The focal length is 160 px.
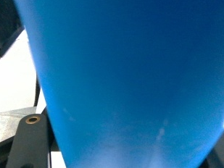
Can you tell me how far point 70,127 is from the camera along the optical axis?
0.202ft

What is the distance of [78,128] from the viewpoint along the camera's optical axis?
60mm

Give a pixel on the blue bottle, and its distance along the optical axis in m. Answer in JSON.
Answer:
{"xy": [140, 69], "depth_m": 0.044}

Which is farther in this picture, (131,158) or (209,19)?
(131,158)

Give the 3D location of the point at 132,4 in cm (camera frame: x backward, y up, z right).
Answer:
(-3.6, 1.8, 0.5)

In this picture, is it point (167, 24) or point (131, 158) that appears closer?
point (167, 24)

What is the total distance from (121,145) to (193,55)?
4.1 cm

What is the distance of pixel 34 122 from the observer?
3.11 inches

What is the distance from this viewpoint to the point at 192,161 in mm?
71

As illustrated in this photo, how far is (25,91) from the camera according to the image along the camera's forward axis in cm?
112.4

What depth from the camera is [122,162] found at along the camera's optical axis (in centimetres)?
6.7

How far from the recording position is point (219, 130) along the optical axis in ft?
0.207

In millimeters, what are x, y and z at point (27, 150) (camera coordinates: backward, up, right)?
(-63, -28, -36)

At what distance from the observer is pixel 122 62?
43mm

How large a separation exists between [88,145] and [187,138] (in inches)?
1.49

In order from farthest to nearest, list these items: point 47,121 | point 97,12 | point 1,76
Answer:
point 1,76 > point 47,121 > point 97,12

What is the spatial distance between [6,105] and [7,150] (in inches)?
45.54

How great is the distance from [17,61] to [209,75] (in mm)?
1622
